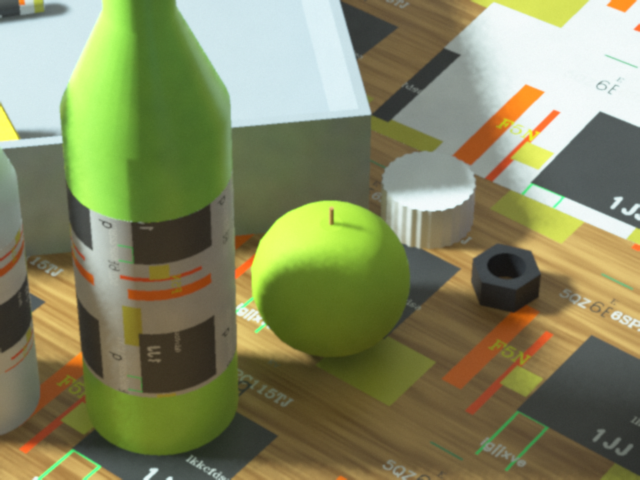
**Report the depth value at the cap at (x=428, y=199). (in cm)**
117.8

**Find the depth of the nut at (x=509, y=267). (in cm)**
116.8

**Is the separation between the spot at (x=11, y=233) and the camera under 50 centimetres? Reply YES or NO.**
NO

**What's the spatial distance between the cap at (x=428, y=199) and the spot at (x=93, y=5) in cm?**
28.9

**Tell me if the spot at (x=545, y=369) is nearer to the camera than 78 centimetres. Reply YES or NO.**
NO

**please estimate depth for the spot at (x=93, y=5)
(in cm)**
135.2

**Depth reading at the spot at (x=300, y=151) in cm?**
116.4

